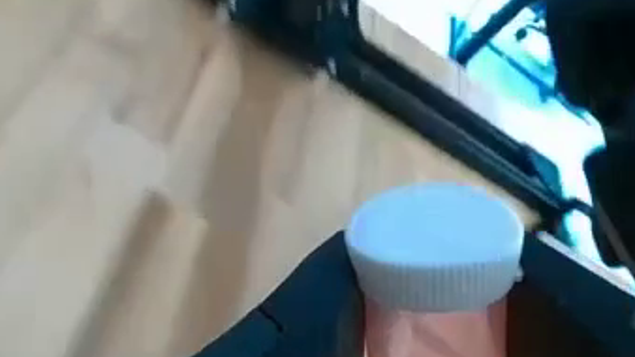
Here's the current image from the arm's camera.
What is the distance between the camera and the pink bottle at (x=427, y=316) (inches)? ~3.3 inches
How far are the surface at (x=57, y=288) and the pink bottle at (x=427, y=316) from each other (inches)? ~11.9 inches
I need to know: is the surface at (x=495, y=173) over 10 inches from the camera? yes
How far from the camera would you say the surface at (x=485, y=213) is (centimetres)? ~9.3 centimetres
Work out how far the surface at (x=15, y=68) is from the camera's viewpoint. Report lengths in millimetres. ~402 millimetres
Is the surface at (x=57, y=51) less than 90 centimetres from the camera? yes
